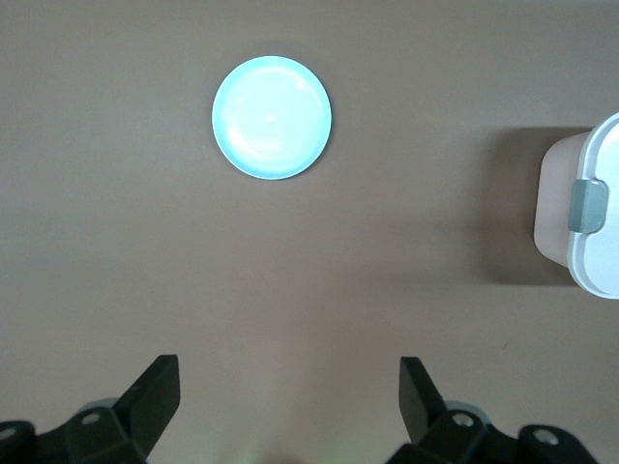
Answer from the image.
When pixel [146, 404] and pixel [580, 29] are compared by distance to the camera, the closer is pixel [146, 404].
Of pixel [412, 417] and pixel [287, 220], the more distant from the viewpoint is pixel [287, 220].
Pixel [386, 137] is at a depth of 59.7 centimetres.
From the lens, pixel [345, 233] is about 62.4 centimetres away.
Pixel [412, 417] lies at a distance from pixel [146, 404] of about 9.1 centimetres.
